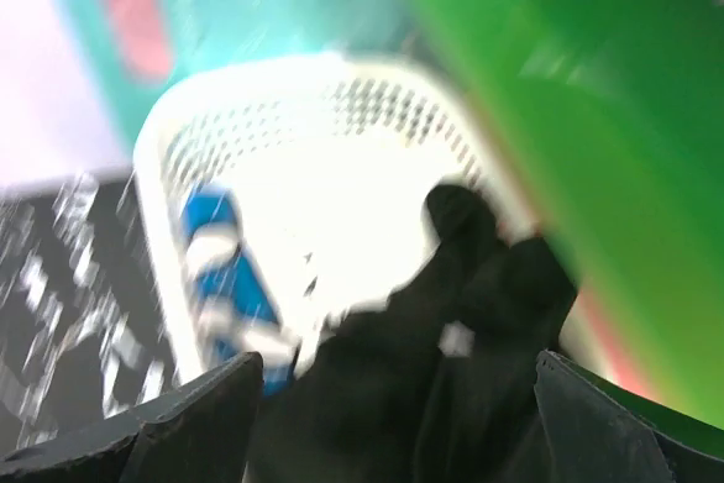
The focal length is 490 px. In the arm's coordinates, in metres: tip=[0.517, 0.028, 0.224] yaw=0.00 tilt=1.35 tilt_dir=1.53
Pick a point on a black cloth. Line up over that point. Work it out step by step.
Black cloth: at (404, 444)
Where the gripper would land: (368, 422)
Gap right in the image ~ 0.018 m
Gap up in the image ~ -0.007 m
Image right, in the arm's axes = (cos(yaw), sin(yaw)) = (cos(0.00), sin(0.00)) = (1.000, 0.000)
Image up, in the arm's axes = (-sin(yaw), cos(yaw)) = (0.000, 1.000)
Move = gap right * image right + gap up * image up = 0.018 * (1.000, 0.000) + (-0.007) * (0.000, 1.000) = (0.018, -0.007) m
Goal = tip + move = (0.517, 0.028) + (0.018, -0.007) = (0.535, 0.021) m
Length of the move = sqrt(0.018**2 + (-0.007)**2) = 0.019 m
Already lined up (within 0.02 m)? 0.019 < 0.02, so yes
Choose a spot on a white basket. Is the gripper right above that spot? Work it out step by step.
White basket: at (220, 116)
Where the gripper would land: (368, 422)
Gap right in the image ~ -0.109 m
Gap up in the image ~ 0.232 m
Image right, in the arm's axes = (cos(yaw), sin(yaw)) = (cos(0.00), sin(0.00)) = (1.000, 0.000)
Image up, in the arm's axes = (-sin(yaw), cos(yaw)) = (0.000, 1.000)
Move = gap right * image right + gap up * image up = -0.109 * (1.000, 0.000) + 0.232 * (0.000, 1.000) = (-0.109, 0.232) m
Goal = tip + move = (0.517, 0.028) + (-0.109, 0.232) = (0.408, 0.260) m
Length of the move = sqrt((-0.109)**2 + 0.232**2) = 0.256 m
Lined up (within 0.02 m)? 0.256 >= 0.02, so no
